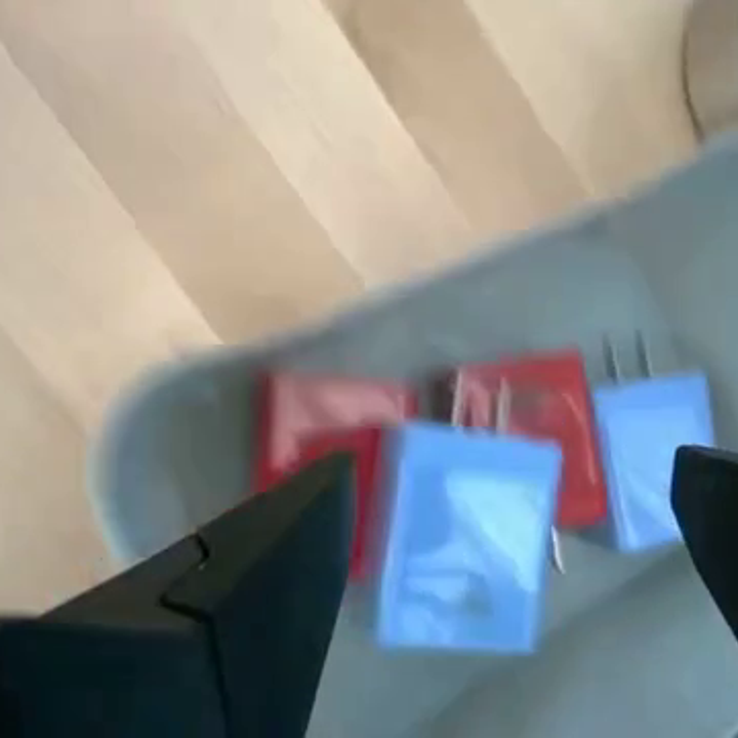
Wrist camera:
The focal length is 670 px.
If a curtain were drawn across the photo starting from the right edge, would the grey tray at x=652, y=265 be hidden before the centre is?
yes
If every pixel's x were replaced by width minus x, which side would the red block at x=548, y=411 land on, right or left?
left
